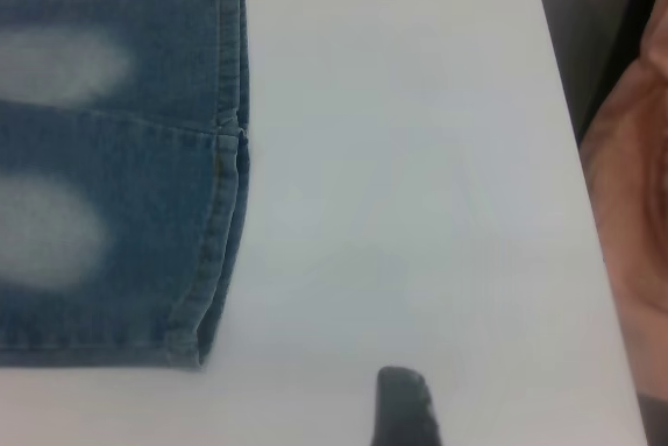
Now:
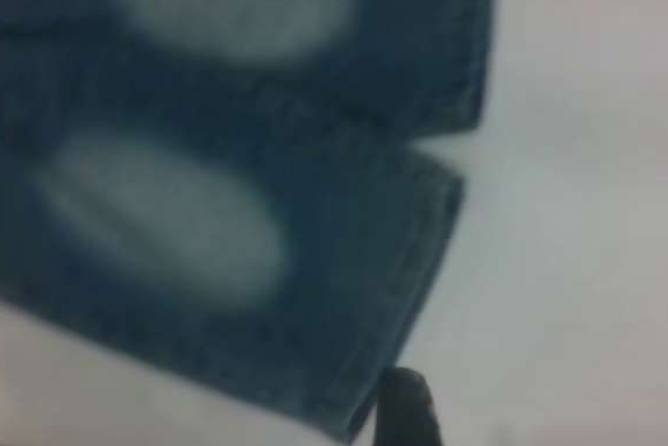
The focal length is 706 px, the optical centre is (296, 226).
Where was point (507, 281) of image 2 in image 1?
[278, 243]
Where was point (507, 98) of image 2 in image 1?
[259, 117]
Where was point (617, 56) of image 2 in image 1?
[336, 84]
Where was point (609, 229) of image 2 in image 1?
[351, 196]
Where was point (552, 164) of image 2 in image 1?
[300, 157]
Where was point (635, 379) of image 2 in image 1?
[390, 299]
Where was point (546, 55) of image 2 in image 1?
[284, 87]
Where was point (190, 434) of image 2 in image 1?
out of view
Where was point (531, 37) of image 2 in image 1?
[271, 77]
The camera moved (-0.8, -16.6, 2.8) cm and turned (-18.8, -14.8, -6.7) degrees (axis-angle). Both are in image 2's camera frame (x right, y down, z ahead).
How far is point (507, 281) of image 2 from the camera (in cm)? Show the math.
Match in image 1: (278, 243)
Lens distortion: small
With the camera's turn undone = (278, 243) rotated by (18.8, 14.8, 6.7) degrees = (481, 10)
Disparity in y = 10 − 281 = -271 px
Pixels from centre = 10 − 226 = -216 px
Depth = (focal length × move down − pixels from centre × move ahead) ÷ disparity = (706 × (-16.6) − (-216) × 2.8) ÷ (-271) = (-11719.6 − (-604.8)) ÷ (-271) = -11114.8 ÷ (-271) = 41.0 cm
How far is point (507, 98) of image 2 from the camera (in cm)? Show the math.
Match in image 1: (259, 117)
Lens distortion: small
With the camera's turn undone = (259, 117) rotated by (18.8, 14.8, 6.7) degrees = (482, -142)
Disparity in y = -142 − 98 = -240 px
Pixels from centre = -142 − 226 = -368 px
Depth = (focal length × move down − pixels from centre × move ahead) ÷ disparity = (706 × (-16.6) − (-368) × 2.8) ÷ (-240) = (-11719.6 − (-1030.4)) ÷ (-240) = -10689.2 ÷ (-240) = 44.5 cm
